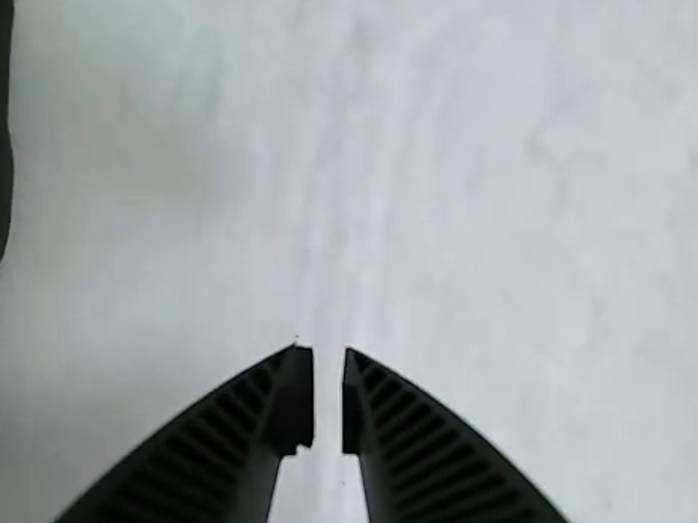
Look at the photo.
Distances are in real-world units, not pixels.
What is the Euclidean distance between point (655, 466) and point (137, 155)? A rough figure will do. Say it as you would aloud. Fifteen centimetres.
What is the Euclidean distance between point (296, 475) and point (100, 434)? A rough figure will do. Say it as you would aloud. Five centimetres.
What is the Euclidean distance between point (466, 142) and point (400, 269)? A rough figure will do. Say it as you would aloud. Three centimetres.
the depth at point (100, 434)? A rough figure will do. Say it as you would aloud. Eighteen centimetres.
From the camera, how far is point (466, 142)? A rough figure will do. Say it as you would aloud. Sixteen centimetres.
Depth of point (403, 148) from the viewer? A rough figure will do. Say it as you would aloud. Sixteen centimetres.
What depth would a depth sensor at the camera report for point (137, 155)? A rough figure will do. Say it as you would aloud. Sixteen centimetres.
